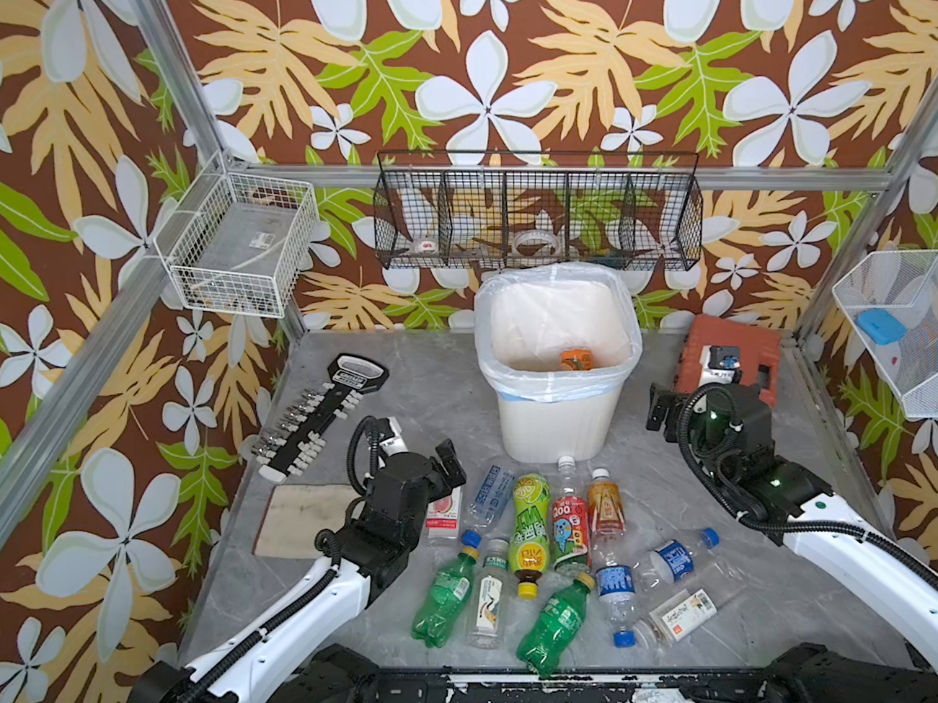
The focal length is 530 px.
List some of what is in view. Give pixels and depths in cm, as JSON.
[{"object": "brown tea bottle", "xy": [606, 512], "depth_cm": 88.7}, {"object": "orange juice bottle", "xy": [576, 359], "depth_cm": 99.9}, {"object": "tall green yellow bottle", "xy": [529, 529], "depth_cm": 86.1}, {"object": "black screwdriver bit holder", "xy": [302, 430], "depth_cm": 104.3}, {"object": "clear tape roll", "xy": [531, 241], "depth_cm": 100.0}, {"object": "white wire basket", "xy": [238, 244], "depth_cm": 86.7}]
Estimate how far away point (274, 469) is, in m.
0.987
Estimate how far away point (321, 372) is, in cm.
114.8
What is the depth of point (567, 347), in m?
1.007
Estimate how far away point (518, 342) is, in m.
1.001
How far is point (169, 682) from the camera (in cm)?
42.3
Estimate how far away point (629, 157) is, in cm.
93.0
